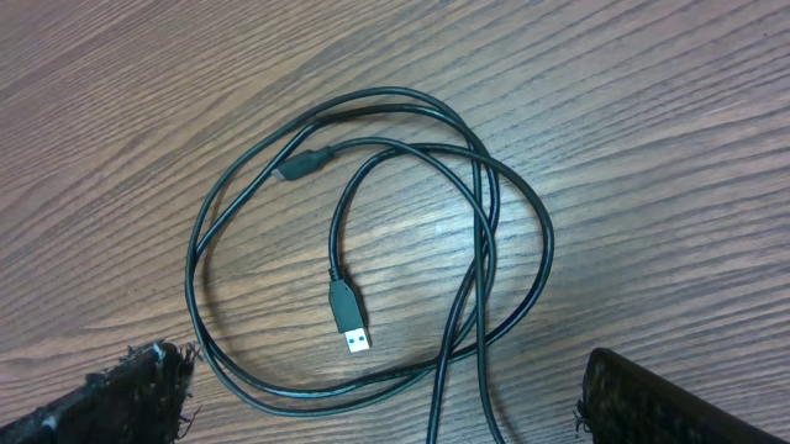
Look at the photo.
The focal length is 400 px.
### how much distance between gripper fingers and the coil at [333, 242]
It's 5.5 in.

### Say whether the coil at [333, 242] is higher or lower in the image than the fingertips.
In the image, the coil at [333, 242] appears higher than the fingertips.

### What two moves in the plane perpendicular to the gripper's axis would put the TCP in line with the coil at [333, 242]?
It's 1.3 in left and 1.4 in down in the gripper's frame.

